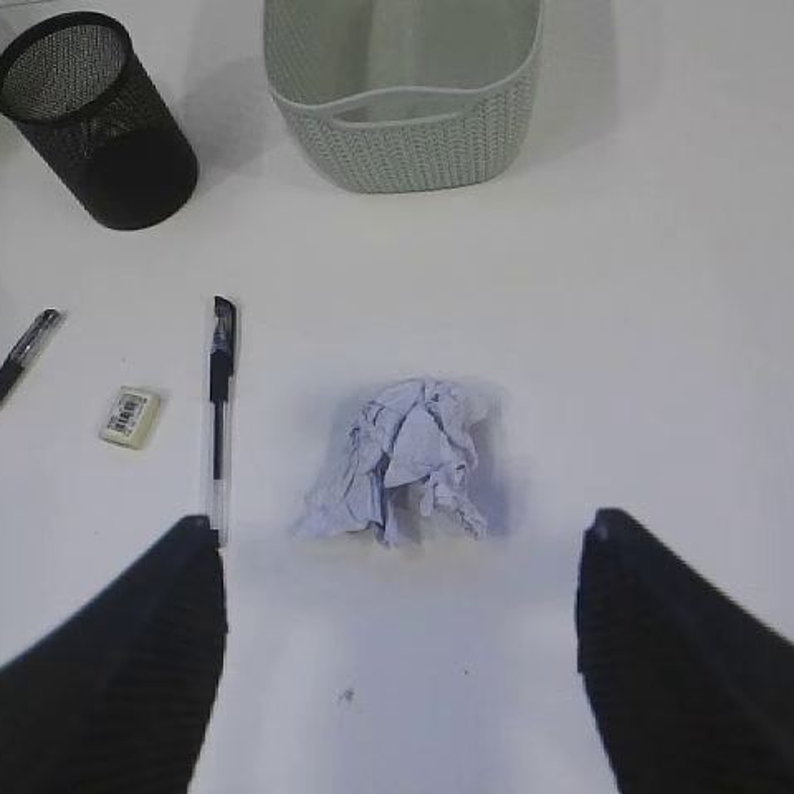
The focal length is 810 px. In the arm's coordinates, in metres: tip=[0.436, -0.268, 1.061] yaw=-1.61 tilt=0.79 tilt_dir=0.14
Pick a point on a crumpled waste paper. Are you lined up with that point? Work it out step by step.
Crumpled waste paper: pixel (399, 462)
Going straight down, the gripper lands at: (491, 619)
Offset right in the picture ≈ -0.038 m
Offset up in the picture ≈ 0.071 m
Picture right, in the arm's axes = (cos(yaw), sin(yaw)) = (cos(-1.61), sin(-1.61)) = (-0.039, -0.999)
Picture up, in the arm's axes = (-sin(yaw), cos(yaw)) = (0.999, -0.039)
Move = offset right × picture right + offset up × picture up = -0.038 × (-0.039, -0.999) + 0.071 × (0.999, -0.039) = (0.072, 0.035) m
Goal = tip + move = (0.436, -0.268) + (0.072, 0.035) = (0.508, -0.233) m
Distance to move = √(0.072² + 0.035²) = 0.080 m
Lined up (within 0.02 m)? 0.080 ≥ 0.02, so no
